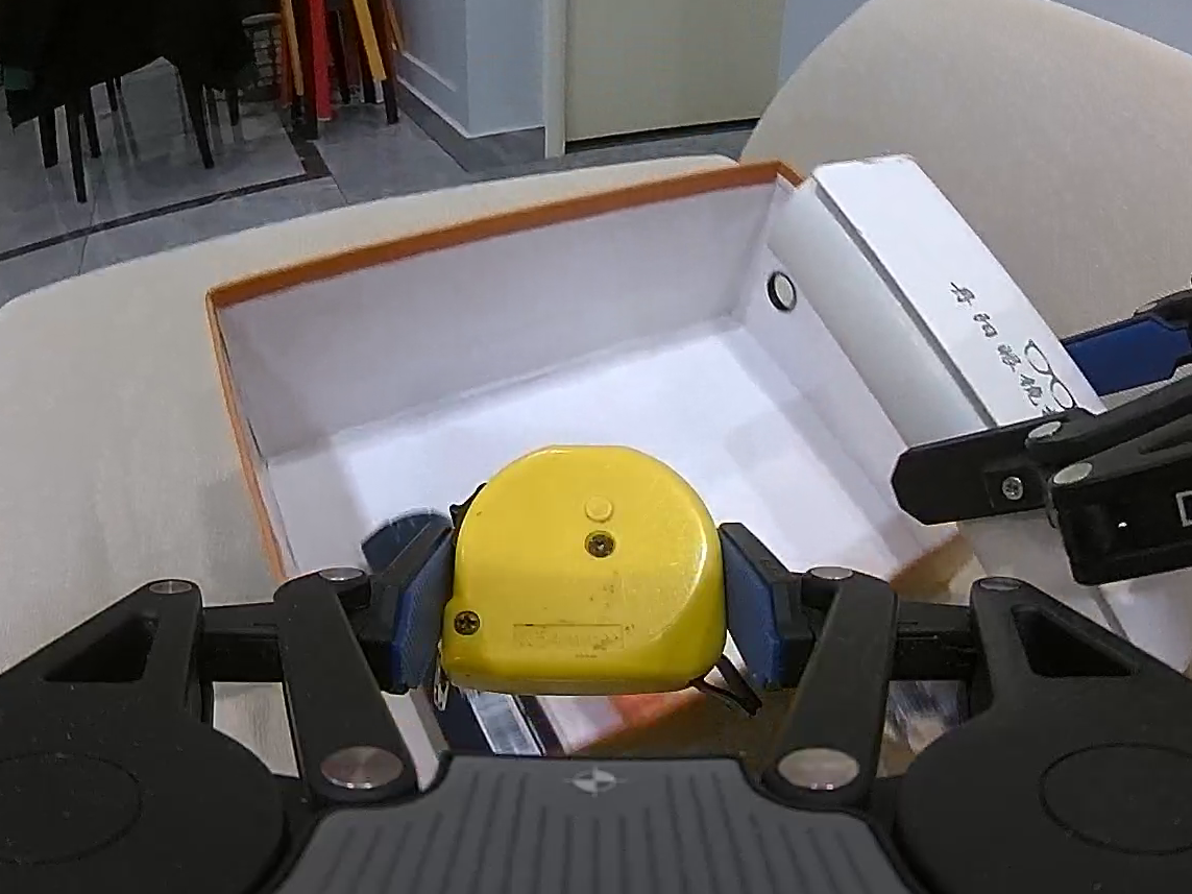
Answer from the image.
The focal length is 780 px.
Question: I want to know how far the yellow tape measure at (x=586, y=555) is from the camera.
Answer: I'd estimate 0.126 m.

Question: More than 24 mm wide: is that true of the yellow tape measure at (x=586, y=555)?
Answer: Yes

